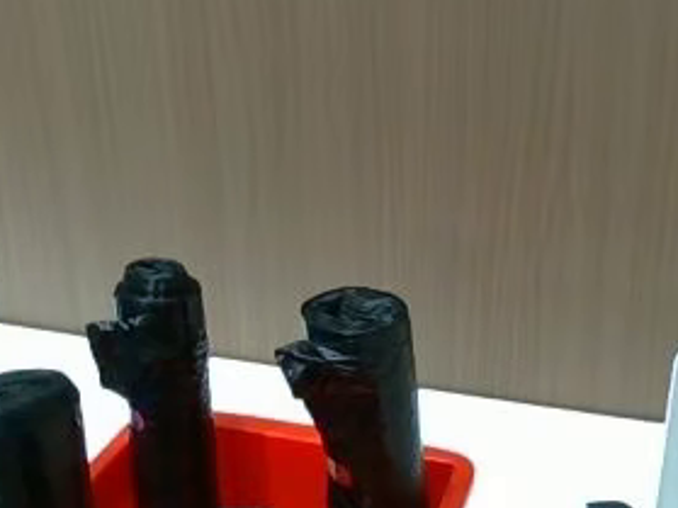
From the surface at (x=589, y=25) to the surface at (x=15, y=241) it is 45.1cm.
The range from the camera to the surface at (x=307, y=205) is 64.0cm.
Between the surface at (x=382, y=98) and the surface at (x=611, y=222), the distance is 15.9cm.
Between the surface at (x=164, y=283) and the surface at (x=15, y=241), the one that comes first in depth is the surface at (x=164, y=283).
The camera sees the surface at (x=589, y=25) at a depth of 53.8cm.
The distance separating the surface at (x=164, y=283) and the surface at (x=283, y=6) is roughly 23.5cm.
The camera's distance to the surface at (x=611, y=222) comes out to 57.7cm.
